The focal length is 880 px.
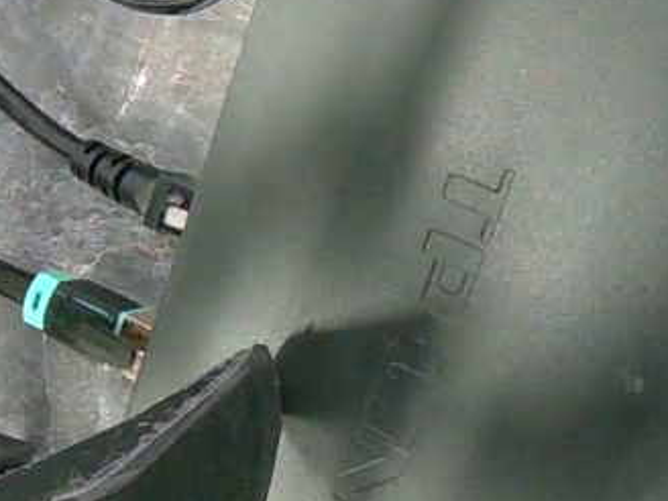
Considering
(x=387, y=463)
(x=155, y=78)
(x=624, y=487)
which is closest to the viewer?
(x=624, y=487)

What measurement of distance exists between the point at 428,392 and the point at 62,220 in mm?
106

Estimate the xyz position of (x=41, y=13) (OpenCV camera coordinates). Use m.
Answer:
(-0.063, -0.053, 0.214)

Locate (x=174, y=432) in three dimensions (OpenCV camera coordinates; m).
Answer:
(-0.018, 0.021, 0.109)

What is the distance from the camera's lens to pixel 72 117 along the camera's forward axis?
8.32 inches

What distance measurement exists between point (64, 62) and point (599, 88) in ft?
0.422

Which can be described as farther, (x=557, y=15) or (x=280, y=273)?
(x=280, y=273)

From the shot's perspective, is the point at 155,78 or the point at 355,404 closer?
the point at 355,404

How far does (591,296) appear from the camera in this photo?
0.131 meters

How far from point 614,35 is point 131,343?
10.9 centimetres

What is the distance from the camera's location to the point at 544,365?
0.442 ft

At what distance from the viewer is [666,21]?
0.124 m

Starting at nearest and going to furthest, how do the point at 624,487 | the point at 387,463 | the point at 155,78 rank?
the point at 624,487 < the point at 387,463 < the point at 155,78

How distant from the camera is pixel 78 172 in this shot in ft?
0.631

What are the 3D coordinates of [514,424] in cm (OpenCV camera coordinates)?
(2.9, 2.8, 13.8)

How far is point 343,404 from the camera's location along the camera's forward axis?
0.153 meters

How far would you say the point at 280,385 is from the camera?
159 millimetres

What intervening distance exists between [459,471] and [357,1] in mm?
79

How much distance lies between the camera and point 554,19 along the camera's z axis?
133 millimetres

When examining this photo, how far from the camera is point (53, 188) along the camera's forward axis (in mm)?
214

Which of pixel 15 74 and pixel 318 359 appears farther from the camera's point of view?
pixel 15 74

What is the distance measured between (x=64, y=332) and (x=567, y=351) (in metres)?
0.105

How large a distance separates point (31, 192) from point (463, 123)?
0.382 ft
